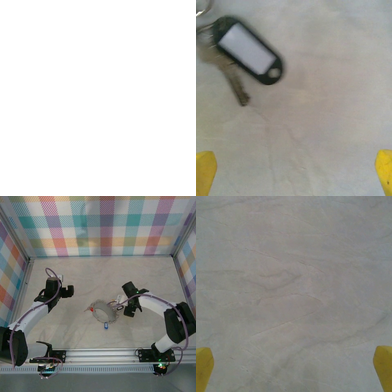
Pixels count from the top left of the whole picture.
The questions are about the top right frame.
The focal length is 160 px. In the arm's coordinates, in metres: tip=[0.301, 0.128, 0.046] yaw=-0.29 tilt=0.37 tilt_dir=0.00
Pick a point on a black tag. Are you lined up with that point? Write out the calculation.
Black tag: at (248, 49)
Going straight down, the gripper lands at: (279, 129)
Offset right in the image ≈ -0.017 m
Offset up in the image ≈ 0.061 m
Image right, in the arm's axes = (cos(yaw), sin(yaw)) = (cos(-0.29), sin(-0.29)) = (0.958, -0.286)
Image up, in the arm's axes = (-sin(yaw), cos(yaw)) = (0.286, 0.958)
Move = offset right * image right + offset up * image up = -0.017 * (0.958, -0.286) + 0.061 * (0.286, 0.958) = (0.001, 0.063) m
New position = tip + move = (0.301, 0.128) + (0.001, 0.063) = (0.302, 0.191) m
Distance to move = sqrt(0.001^2 + 0.063^2) = 0.063 m
Lined up (within 0.02 m)? 0.063 >= 0.02, so no
